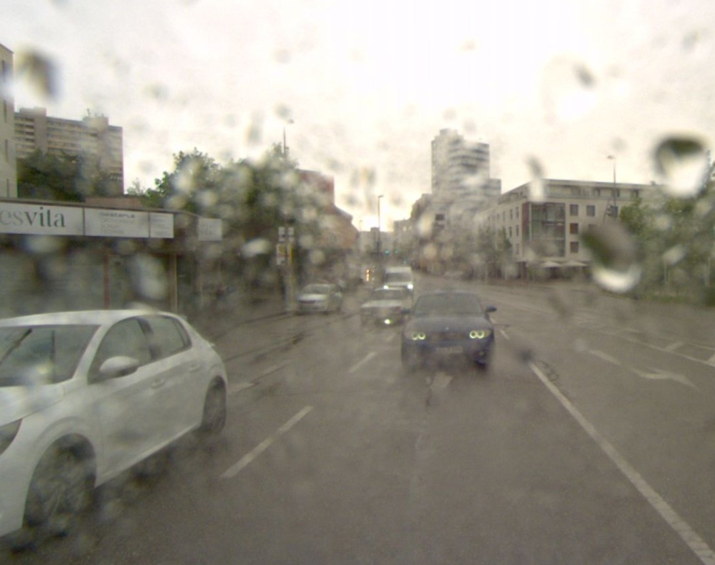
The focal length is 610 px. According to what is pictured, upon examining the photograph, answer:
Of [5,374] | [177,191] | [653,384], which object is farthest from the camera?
[177,191]

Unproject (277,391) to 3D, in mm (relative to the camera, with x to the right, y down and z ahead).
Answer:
(-1205, 1802, 10399)

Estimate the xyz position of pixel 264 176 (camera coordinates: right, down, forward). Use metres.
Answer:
(-6.49, -7.99, 48.28)

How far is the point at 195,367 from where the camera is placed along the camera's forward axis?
6.62 metres

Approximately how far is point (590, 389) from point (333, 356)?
7.12m

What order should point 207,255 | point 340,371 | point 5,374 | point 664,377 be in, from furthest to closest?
point 207,255 → point 340,371 → point 664,377 → point 5,374

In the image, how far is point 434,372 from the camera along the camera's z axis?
10823 millimetres

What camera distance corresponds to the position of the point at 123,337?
5.76m

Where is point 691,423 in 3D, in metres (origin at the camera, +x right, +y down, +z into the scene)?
(3.84, 1.62, 6.43)

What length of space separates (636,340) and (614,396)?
7.41m

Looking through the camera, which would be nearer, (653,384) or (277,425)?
(277,425)

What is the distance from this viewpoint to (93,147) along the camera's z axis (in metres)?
80.6

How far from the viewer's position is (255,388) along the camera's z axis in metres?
10.8

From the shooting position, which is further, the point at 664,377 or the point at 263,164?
the point at 263,164

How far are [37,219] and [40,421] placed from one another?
52.1 ft

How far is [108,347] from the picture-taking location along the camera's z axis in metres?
5.54

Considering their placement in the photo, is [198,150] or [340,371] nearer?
[340,371]

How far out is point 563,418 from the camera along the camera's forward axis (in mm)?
7080

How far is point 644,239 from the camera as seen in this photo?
3207cm

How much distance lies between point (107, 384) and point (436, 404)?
4.62m

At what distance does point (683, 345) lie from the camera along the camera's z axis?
13.4 meters

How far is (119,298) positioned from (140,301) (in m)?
1.39

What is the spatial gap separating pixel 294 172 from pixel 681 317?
33.6 m
